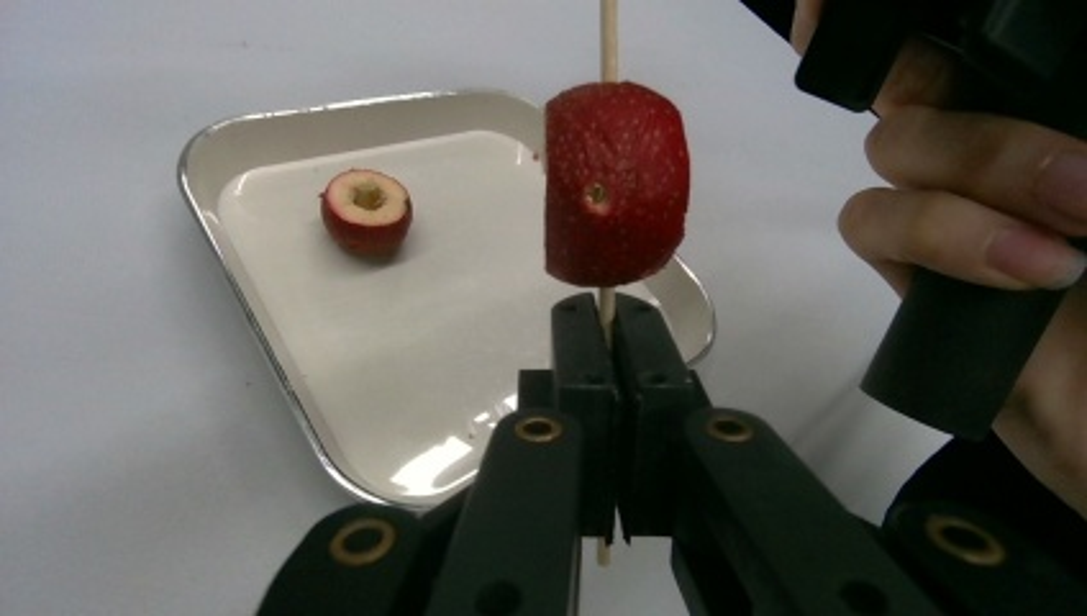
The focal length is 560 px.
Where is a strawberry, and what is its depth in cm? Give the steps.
Location: (616, 160)
Edges: (616, 83), (616, 283)
Span in the image = 283 - 83 = 200 px
Actual span: about 3.0 cm
Depth = focal length * actual span / span in the image = 560 * 3.0 / 200 = 8.4 cm
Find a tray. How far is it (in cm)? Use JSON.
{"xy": [401, 340], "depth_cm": 17.7}
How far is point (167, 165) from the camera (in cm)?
18.9
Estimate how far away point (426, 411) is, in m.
0.166
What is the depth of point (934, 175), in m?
0.110
